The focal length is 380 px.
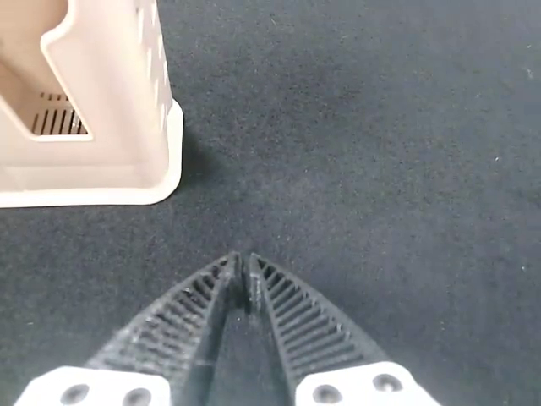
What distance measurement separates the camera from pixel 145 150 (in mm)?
163

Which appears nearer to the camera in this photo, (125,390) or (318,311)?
(125,390)

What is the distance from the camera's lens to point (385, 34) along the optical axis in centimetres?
25.9

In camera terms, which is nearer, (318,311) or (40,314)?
(318,311)

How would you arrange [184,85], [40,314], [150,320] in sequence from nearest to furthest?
[150,320] → [40,314] → [184,85]

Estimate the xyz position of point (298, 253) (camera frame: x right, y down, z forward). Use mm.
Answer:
(17, 28, 193)

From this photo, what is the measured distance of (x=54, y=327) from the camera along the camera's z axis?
0.562 ft

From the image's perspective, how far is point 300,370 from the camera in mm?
84

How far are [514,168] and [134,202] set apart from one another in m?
0.213

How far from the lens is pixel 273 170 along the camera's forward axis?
0.211 m

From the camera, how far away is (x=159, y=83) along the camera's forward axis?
0.533ft

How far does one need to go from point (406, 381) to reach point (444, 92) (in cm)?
21.1

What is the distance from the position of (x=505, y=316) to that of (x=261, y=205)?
0.430 ft

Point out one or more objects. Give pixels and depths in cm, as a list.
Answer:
- basket [127, 110]: 13.9 cm

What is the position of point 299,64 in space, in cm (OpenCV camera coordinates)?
(2.1, -8.4, 24.3)

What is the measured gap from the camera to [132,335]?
0.092m

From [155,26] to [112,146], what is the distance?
0.166ft

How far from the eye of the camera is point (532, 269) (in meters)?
0.198
